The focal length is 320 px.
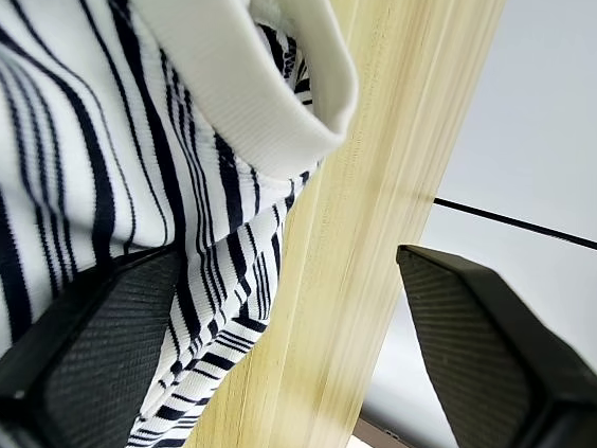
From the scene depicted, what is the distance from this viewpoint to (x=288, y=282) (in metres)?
0.178

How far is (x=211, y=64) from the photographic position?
0.078 meters

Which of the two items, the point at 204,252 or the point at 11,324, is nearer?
the point at 11,324

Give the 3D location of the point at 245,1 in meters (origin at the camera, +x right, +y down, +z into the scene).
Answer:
(-0.014, -0.057, 0.084)

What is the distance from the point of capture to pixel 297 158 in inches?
3.96

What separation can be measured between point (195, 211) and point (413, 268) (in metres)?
0.064

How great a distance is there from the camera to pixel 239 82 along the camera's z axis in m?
0.083

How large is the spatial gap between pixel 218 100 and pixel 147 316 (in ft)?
0.187

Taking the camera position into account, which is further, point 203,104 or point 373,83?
point 373,83

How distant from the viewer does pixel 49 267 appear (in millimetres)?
67

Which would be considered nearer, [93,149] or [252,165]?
[93,149]

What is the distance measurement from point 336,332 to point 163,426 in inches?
9.14

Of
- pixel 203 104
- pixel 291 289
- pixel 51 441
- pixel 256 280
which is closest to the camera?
pixel 51 441

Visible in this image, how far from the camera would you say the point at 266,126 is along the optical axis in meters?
0.091

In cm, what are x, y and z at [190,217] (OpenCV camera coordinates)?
(-3.1, -0.2, 9.2)

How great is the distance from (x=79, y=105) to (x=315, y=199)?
0.410 feet

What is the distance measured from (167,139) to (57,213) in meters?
0.029

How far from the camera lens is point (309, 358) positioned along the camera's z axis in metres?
0.272

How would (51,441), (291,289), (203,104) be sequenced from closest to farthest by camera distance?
(51,441)
(203,104)
(291,289)

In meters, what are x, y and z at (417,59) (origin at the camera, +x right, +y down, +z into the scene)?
(0.093, -0.128, 0.257)

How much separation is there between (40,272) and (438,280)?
0.287 feet

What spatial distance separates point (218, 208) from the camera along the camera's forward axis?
9.7cm

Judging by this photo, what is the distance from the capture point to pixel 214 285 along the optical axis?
0.351 feet
